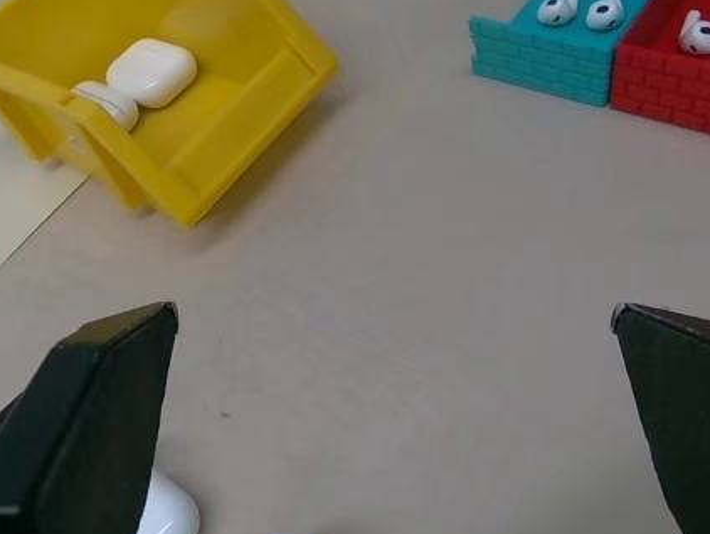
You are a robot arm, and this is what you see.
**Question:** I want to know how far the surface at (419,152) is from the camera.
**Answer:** 31.6 cm.

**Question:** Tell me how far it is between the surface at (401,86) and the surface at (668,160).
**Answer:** 13.5 cm.

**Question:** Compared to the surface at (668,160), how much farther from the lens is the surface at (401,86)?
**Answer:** 6.6 cm.

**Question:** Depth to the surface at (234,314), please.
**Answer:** 28.4 cm.

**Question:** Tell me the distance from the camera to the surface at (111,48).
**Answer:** 39.6 cm.

